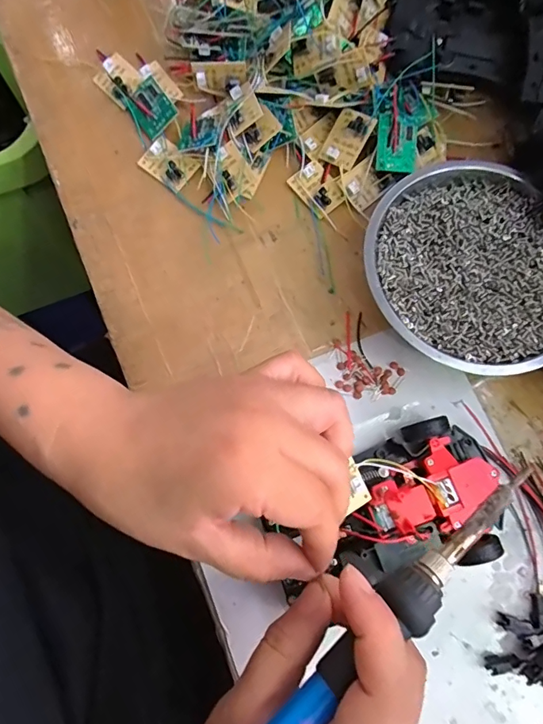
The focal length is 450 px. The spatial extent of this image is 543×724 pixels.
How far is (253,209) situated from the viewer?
34.3 centimetres

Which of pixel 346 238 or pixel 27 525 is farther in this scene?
pixel 346 238

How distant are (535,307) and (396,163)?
0.474 ft

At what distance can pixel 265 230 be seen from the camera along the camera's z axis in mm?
340

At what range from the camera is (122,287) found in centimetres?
32.7

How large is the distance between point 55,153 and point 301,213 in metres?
0.197

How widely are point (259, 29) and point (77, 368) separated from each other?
0.304m

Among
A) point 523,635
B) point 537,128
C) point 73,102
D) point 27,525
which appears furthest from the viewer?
point 73,102

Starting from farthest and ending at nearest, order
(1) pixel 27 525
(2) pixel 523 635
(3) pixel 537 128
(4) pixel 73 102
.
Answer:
1. (4) pixel 73 102
2. (3) pixel 537 128
3. (2) pixel 523 635
4. (1) pixel 27 525

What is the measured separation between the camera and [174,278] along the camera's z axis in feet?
1.075

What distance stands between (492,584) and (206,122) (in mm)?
375

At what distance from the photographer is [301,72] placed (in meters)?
0.352

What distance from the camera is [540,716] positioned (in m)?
0.263

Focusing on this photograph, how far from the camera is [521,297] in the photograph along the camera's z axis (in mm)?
284

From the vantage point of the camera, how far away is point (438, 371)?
0.317 m

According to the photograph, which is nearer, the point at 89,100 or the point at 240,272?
the point at 240,272

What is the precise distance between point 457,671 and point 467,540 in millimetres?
143

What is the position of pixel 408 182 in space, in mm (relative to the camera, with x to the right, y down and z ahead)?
(92, -120, 303)

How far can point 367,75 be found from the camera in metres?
0.337

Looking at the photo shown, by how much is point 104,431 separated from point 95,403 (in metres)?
0.017

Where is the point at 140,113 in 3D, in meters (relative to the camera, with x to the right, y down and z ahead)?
(-0.102, -0.193, 0.352)

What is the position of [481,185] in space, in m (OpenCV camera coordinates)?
(0.145, -0.122, 0.312)

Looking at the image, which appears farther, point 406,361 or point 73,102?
point 73,102
